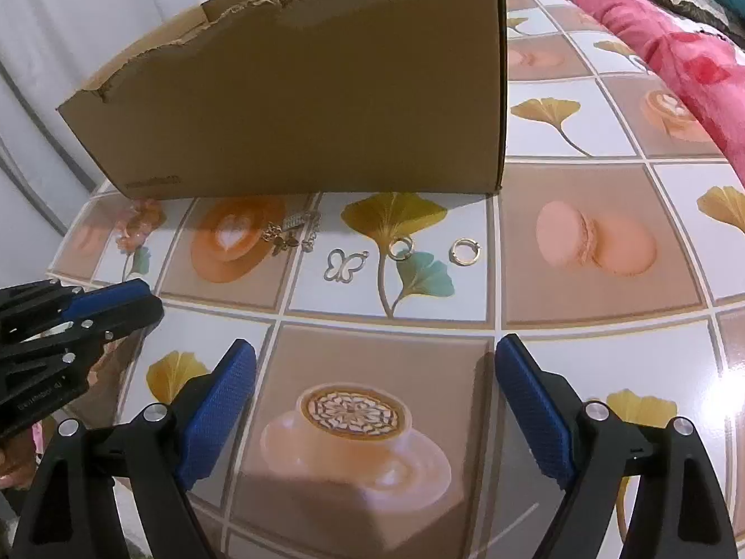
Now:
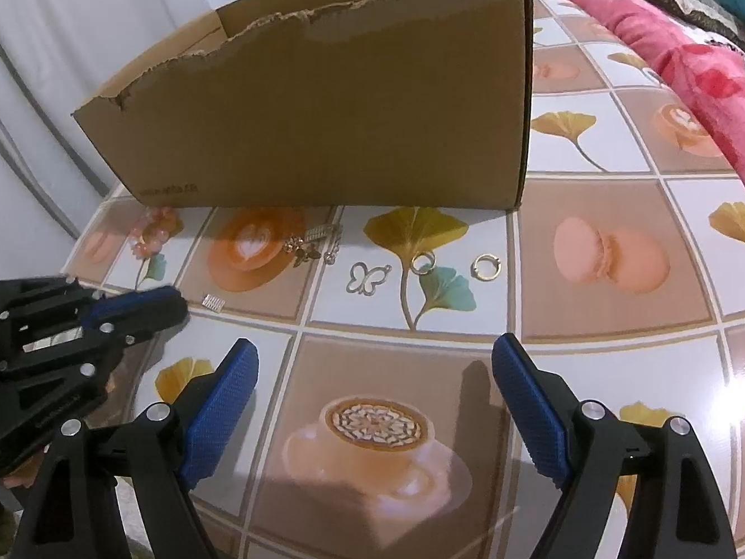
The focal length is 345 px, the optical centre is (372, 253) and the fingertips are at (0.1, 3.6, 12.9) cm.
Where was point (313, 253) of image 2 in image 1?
[291, 241]
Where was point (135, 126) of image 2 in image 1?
[118, 118]
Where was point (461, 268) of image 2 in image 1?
[439, 252]
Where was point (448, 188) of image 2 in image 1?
[426, 173]
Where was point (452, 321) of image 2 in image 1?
[430, 307]
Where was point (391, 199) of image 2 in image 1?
[369, 185]
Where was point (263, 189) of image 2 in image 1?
[242, 178]
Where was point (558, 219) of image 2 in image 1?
[541, 204]
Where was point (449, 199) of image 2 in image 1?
[428, 184]
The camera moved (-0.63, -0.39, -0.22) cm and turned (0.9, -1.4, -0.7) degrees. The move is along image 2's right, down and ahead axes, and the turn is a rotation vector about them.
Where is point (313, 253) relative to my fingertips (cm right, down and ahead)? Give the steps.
Same point in image 1: (291, 241)
Lens distortion: too large to triangulate
Depth ≈ 17.7 cm
Right of the camera = (x − centre x) × depth ÷ focal length = (313 − 372) × 17.7 ÷ 345 = -3.0 cm
Down from the camera = (y − centre y) × depth ÷ focal length = (253 − 253) × 17.7 ÷ 345 = 0.0 cm
From the fingertips = (right, down, depth) − fingertips = (-3.0, 0.0, 17.7) − (0.1, 3.6, 12.9) = (-3.1, -3.6, 4.8) cm
Would the fingertips close on that exact spot? no
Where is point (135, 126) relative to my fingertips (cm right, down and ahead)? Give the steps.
Same point in image 1: (118, 118)
Lens distortion: too large to triangulate
Depth ≈ 16.7 cm
Right of the camera ≈ -14.8 cm
Down from the camera ≈ -7.9 cm
From the fingertips = (right, down, depth) − fingertips = (-14.8, -7.9, 16.7) − (0.1, 3.6, 12.9) = (-14.9, -11.5, 3.8) cm
Would the fingertips close on that exact spot? no
